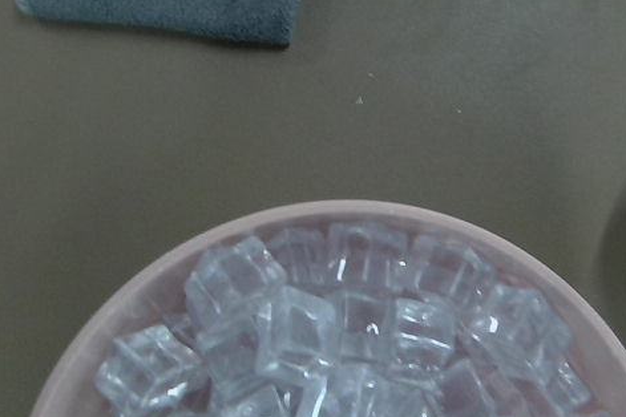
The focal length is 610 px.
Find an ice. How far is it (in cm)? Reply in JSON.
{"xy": [150, 369], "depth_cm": 19.5}
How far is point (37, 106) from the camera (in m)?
0.28
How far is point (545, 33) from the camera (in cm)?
29.0
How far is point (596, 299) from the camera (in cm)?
28.6
